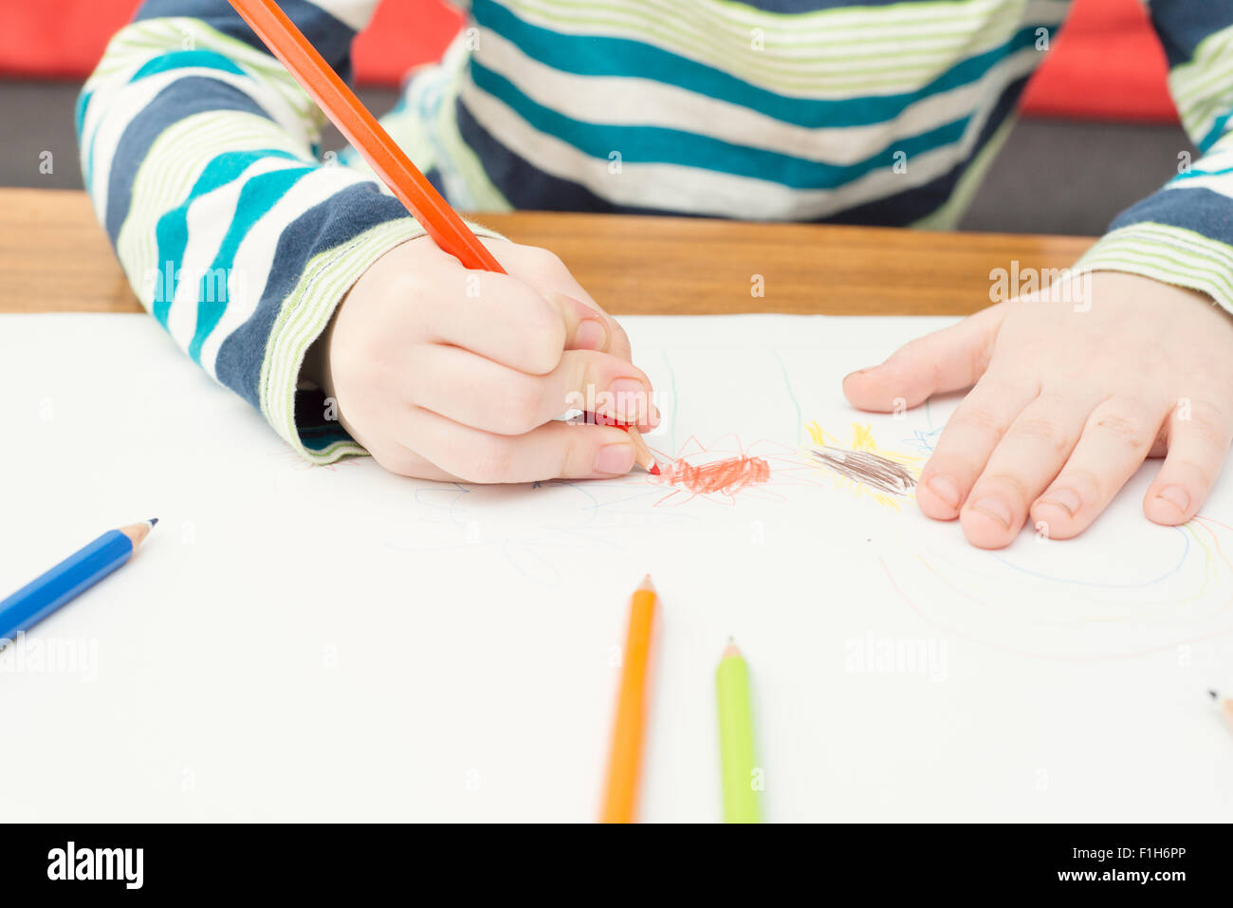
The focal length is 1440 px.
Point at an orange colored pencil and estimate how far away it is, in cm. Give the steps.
Location: (632, 710)
Edges: (616, 821), (649, 574)
Apparent size = sqrt((649 - 616)^2 + (821 - 574)^2) = 249 px
Real size: about 5.1 cm
Depth = focal length * real size / apparent size = 1440 * 5.1 / 249 = 29.5 cm
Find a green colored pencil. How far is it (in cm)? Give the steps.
Location: (738, 740)
Edges: (728, 641), (744, 822)
Apparent size = sqrt((744 - 728)^2 + (822 - 641)^2) = 182 px
Real size: about 3.7 cm
Depth = focal length * real size / apparent size = 1440 * 3.7 / 182 = 29.3 cm
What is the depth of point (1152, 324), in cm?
42.2
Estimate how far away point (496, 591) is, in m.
0.34
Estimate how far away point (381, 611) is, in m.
0.33
